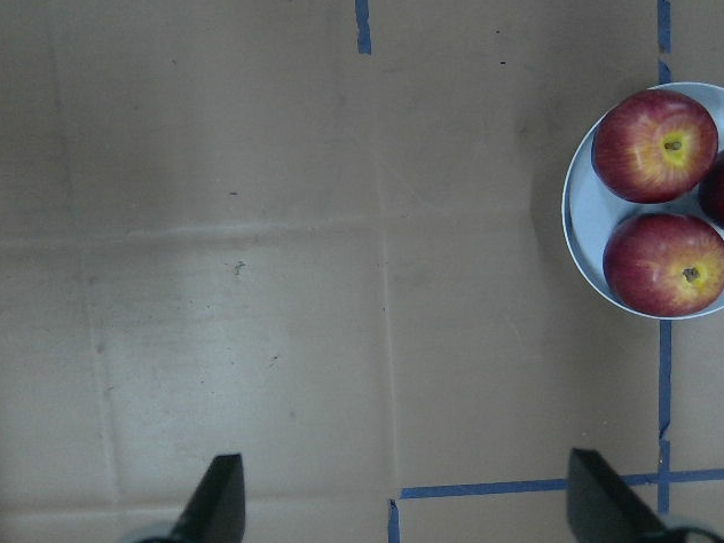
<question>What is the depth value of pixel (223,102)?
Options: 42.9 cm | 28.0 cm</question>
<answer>42.9 cm</answer>
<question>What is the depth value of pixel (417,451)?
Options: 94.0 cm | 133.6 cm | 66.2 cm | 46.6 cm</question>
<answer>46.6 cm</answer>
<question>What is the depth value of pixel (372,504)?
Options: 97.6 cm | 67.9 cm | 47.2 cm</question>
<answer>47.2 cm</answer>
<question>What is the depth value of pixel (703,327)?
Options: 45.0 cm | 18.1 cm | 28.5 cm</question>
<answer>45.0 cm</answer>
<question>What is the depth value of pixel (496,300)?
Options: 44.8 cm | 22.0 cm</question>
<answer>44.8 cm</answer>
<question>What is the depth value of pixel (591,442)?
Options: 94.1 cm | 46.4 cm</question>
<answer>46.4 cm</answer>
